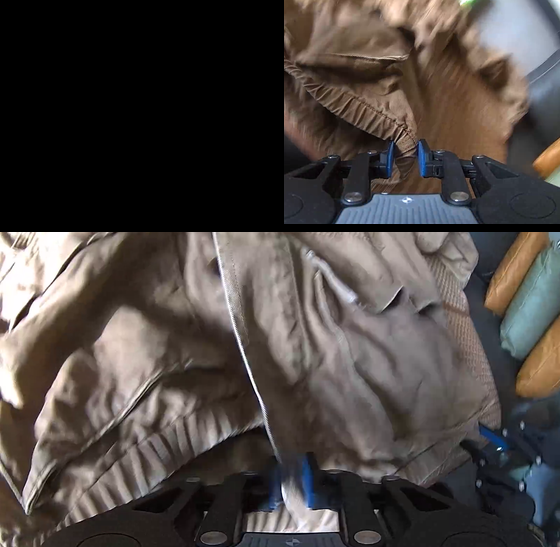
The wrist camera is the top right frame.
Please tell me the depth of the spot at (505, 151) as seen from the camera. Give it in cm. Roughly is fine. about 44 cm
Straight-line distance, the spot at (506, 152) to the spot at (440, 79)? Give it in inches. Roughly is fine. about 11 in
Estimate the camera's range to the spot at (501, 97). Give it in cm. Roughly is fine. about 46 cm
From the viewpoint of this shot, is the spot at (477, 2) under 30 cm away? no
